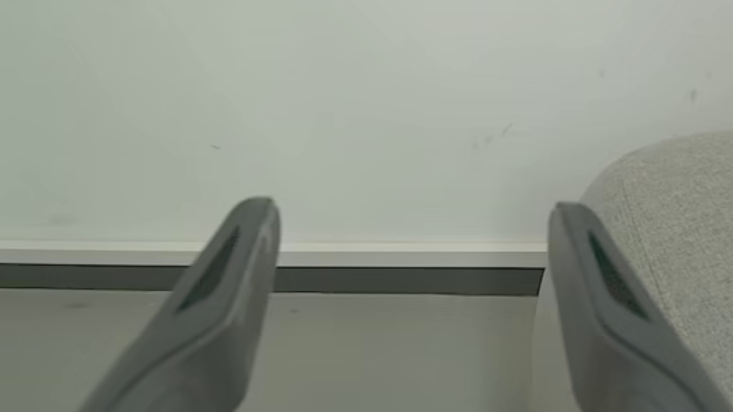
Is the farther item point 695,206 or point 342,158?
point 342,158

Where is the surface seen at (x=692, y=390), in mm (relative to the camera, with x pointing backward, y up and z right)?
(-74, -20, 36)

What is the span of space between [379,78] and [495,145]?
0.14m

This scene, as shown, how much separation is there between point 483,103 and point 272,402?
36.7 cm

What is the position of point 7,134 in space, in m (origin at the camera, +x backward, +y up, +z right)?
(-0.770, 0.078, -0.385)

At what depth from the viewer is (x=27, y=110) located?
2.461 ft

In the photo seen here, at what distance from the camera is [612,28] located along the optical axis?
618mm

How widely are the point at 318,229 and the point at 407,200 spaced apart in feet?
0.36

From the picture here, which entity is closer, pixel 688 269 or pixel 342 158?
pixel 688 269

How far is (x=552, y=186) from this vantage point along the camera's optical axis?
2.369 feet

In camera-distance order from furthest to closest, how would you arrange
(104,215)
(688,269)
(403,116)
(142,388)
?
(104,215) > (403,116) > (688,269) > (142,388)

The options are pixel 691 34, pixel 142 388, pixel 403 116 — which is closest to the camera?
pixel 142 388

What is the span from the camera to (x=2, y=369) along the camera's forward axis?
782 millimetres

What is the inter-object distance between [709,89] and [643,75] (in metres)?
0.07

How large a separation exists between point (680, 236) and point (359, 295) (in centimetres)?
52.5

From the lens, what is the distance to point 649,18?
0.61 m

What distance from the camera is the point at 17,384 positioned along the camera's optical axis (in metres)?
0.76

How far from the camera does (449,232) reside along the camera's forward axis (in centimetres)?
77.4

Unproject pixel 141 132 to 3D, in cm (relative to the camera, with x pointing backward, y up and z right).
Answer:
(-74.9, 7.8, -23.7)

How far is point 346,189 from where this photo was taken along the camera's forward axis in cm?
75.7

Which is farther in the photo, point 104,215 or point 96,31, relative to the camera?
point 104,215

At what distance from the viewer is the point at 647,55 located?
0.63 meters

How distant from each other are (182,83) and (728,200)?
53.3 centimetres
